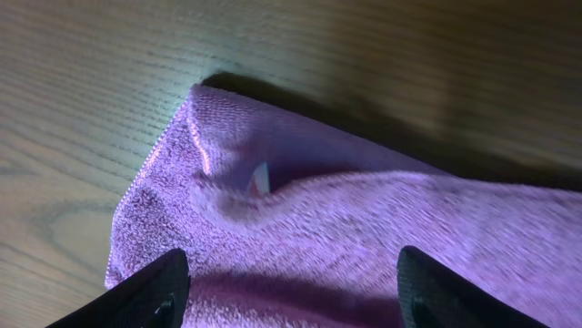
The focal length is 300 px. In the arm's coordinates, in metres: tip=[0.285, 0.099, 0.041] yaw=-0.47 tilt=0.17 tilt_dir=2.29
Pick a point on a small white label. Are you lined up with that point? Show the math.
Small white label: at (261, 178)
Spot straight below the gripper: (304, 202)
Offset right in the picture ≈ -0.020 m
Offset up in the picture ≈ 0.011 m
Picture right, in the arm's axes = (cos(yaw), sin(yaw)) = (cos(-0.47), sin(-0.47)) = (0.892, -0.453)
Picture up, in the arm's axes = (-sin(yaw), cos(yaw)) = (0.453, 0.892)
Move = offset right × picture right + offset up × picture up = -0.020 × (0.892, -0.453) + 0.011 × (0.453, 0.892) = (-0.013, 0.019) m
New position = tip + move = (0.285, 0.099) + (-0.013, 0.019) = (0.272, 0.118) m
Length of the move = √((-0.013)² + 0.019²) = 0.023 m
Lined up (within 0.02 m)? 0.023 ≥ 0.02, so no
